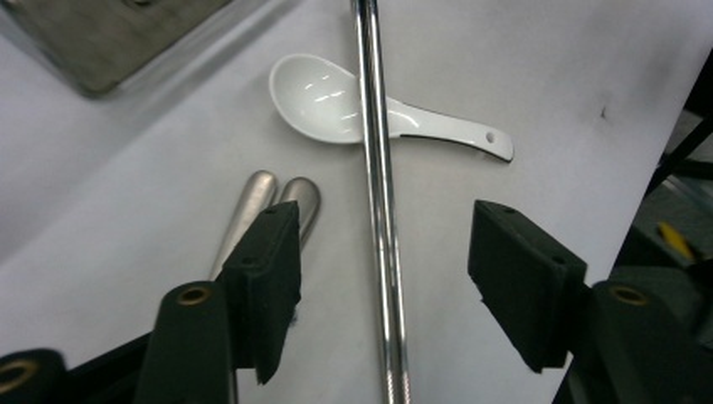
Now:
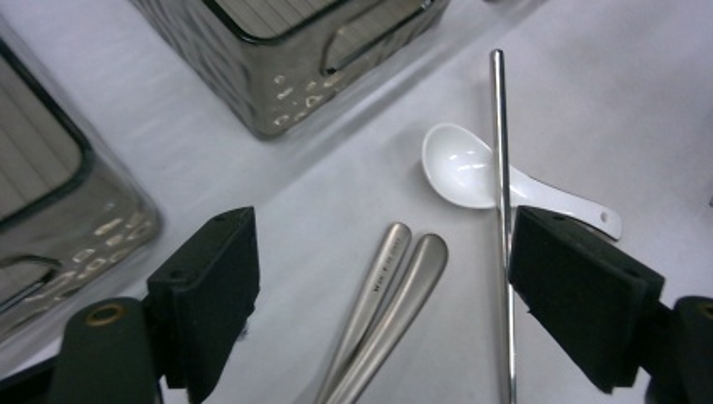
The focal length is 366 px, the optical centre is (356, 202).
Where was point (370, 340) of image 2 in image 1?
hidden
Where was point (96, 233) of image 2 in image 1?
out of view
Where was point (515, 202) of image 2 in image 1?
[393, 132]
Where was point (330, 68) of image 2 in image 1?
[144, 1]
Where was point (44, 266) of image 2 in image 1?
out of view
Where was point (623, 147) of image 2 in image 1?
[510, 66]
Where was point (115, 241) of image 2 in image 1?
out of view
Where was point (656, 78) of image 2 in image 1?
out of view
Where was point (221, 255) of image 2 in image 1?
on the gripper
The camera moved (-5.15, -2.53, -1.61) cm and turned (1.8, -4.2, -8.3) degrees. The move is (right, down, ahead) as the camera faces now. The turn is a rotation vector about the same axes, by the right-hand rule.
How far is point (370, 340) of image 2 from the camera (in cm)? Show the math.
Same point in image 1: hidden, so can't triangulate
Depth by eye ≈ 17.2 cm
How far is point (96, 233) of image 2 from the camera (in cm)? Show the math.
Same point in image 1: out of view, so can't triangulate
Depth by eye ≈ 12.7 cm
